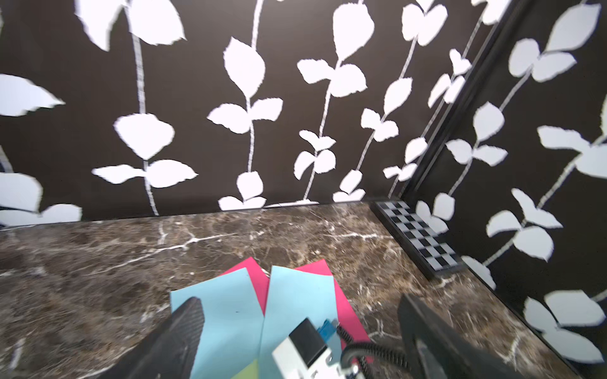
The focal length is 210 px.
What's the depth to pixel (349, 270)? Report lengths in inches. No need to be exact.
21 inches.

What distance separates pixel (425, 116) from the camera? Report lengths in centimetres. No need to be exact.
72 centimetres.

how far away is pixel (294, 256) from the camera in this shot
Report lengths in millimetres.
539 millimetres.

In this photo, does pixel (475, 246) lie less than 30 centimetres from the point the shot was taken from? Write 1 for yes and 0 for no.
0

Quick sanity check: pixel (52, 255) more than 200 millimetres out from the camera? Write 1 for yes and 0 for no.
1

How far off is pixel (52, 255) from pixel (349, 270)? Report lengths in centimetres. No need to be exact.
63 centimetres.

